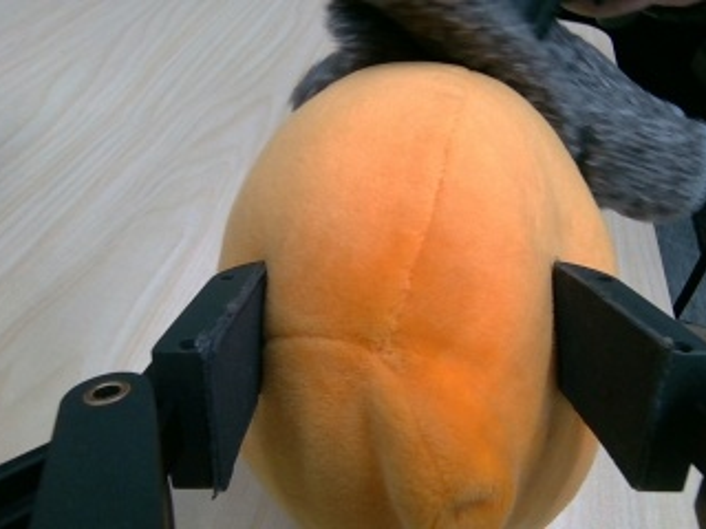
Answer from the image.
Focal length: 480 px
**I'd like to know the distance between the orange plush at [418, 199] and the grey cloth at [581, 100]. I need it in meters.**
0.108 m

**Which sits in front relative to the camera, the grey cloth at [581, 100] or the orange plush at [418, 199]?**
That would be the orange plush.

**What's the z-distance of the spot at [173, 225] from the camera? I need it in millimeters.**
Looks like 232 mm.

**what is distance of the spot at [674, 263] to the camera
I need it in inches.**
44.9 in.

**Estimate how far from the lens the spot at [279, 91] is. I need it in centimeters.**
Close to 31.5 cm.

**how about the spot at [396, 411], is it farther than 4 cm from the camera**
yes

